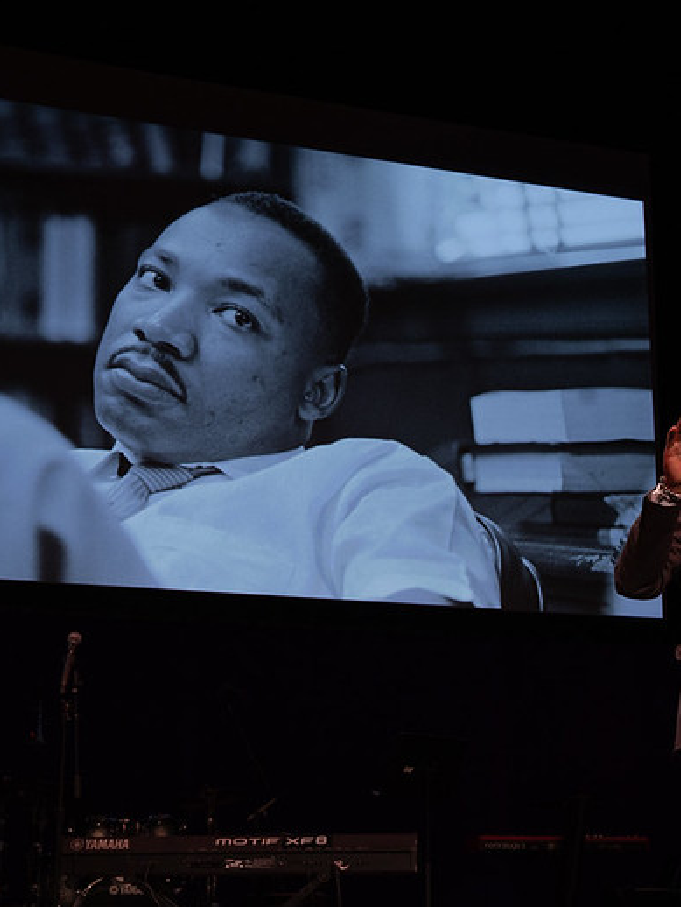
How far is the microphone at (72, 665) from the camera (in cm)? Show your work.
Edge pixels: (74, 631), (67, 697)
Physical size parallel to the image plane ≈ 24.0 cm
Size in the image = √((74 - 67)² + (697 - 631)²) = 66 px
Focal length ≈ 1360 px
Depth = focal length · physical size / size in the image = 1360 · 24.0 / 66 = 494.5 cm
